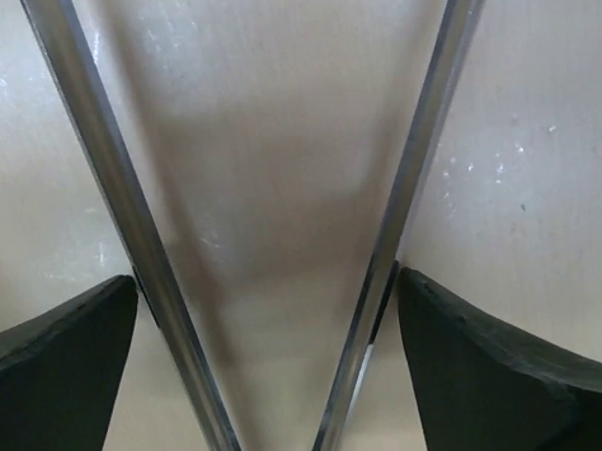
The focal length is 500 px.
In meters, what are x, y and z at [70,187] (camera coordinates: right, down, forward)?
(-0.066, -0.011, 0.141)

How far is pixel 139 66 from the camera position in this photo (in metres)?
0.129

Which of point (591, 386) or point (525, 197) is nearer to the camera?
point (591, 386)

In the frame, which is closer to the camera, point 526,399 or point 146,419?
point 526,399

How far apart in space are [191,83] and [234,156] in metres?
0.022

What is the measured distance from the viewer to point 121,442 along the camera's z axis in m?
0.174

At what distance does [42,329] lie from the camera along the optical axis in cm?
9.8

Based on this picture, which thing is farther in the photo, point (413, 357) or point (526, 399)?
point (413, 357)

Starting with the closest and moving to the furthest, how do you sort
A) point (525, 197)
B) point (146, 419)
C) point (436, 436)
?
1. point (436, 436)
2. point (525, 197)
3. point (146, 419)

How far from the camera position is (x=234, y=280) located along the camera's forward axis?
150 millimetres

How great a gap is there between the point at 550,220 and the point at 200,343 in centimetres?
11.0

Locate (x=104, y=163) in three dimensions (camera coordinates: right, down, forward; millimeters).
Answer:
(-55, -17, 138)

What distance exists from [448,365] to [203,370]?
0.278ft

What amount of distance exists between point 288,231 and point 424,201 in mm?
39

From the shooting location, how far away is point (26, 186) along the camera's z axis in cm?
14.1

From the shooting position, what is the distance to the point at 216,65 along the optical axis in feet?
0.422

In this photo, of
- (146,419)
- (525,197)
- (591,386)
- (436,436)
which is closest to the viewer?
(591,386)

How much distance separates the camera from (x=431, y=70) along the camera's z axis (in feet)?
0.421

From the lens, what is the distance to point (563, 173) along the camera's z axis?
0.138 m

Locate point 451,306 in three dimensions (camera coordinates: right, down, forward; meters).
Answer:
(0.033, 0.018, 0.112)

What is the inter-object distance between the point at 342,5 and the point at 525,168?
6.5 cm

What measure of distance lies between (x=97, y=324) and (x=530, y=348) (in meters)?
0.093

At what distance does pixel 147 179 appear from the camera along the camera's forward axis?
0.140m
